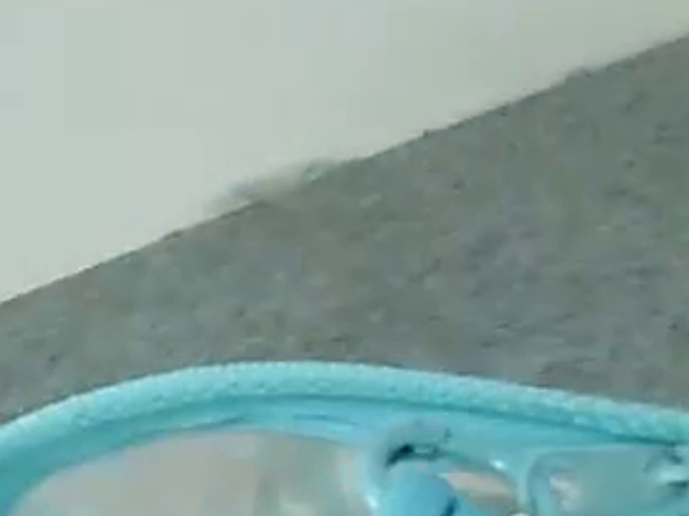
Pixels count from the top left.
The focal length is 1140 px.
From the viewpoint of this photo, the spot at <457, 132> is four hundred forty-six millimetres away.
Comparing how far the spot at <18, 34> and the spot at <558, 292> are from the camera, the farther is the spot at <18, 34>.
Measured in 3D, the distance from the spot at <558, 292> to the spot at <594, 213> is thirty-seven millimetres.
